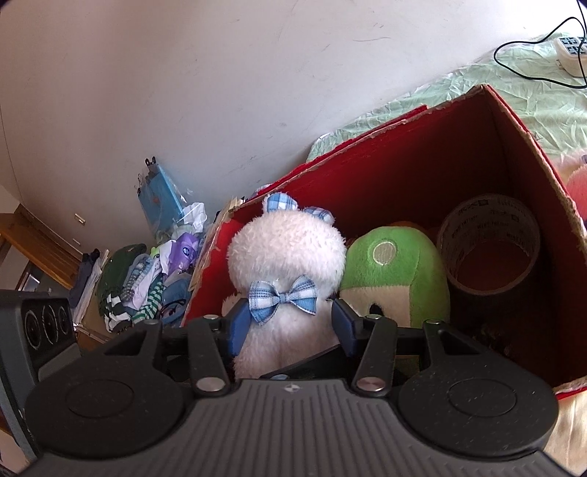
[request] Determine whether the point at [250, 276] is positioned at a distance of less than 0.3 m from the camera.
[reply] yep
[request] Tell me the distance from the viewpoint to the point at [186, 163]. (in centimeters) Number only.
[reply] 75.9
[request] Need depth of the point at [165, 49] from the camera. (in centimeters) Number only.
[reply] 46.6
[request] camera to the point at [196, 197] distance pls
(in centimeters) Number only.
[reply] 87.7
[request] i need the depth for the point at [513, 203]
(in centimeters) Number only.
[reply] 15.6
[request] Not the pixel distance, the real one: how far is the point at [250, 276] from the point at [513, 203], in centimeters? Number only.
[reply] 19.7
